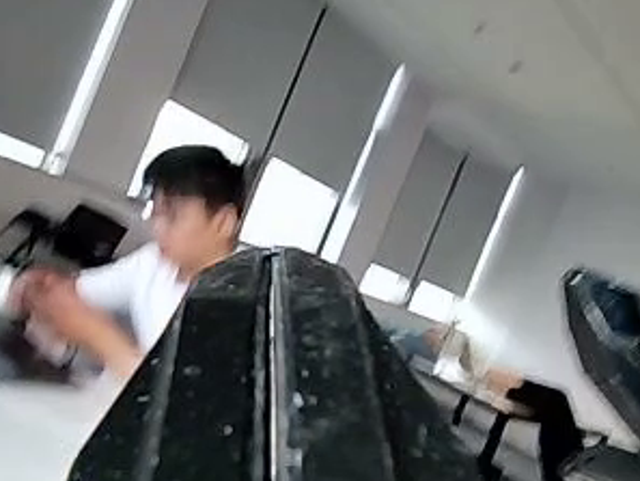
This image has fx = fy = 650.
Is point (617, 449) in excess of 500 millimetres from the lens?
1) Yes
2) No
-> 2
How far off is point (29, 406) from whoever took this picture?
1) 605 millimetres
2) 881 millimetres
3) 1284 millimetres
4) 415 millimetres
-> 2
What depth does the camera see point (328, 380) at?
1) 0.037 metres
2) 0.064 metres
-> 2
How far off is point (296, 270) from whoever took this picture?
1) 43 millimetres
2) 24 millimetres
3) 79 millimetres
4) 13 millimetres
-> 3
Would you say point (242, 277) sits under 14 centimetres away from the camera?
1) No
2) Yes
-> 2
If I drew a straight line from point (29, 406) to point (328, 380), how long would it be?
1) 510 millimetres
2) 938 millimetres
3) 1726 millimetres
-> 2
